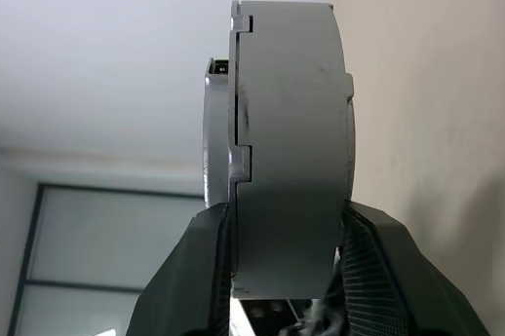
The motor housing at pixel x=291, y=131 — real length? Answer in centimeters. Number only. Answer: 8.0
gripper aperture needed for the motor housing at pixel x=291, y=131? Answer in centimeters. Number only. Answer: 3.7
